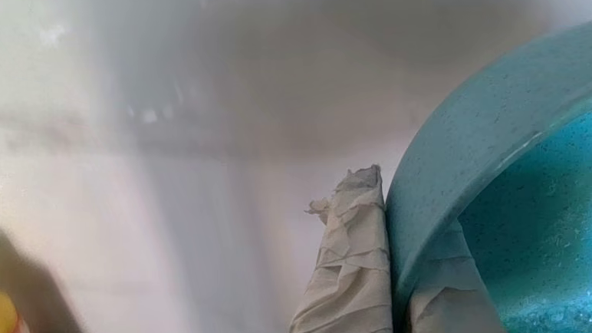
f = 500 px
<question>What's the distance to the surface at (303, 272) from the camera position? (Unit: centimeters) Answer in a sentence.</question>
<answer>The depth of the surface at (303, 272) is 41.3cm.</answer>
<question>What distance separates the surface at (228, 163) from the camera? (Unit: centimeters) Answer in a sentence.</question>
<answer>From where the picture was taken, the surface at (228, 163) is about 35.8cm away.</answer>
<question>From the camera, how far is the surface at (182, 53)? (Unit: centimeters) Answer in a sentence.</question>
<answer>The surface at (182, 53) appears at a camera distance of 31.8cm.</answer>
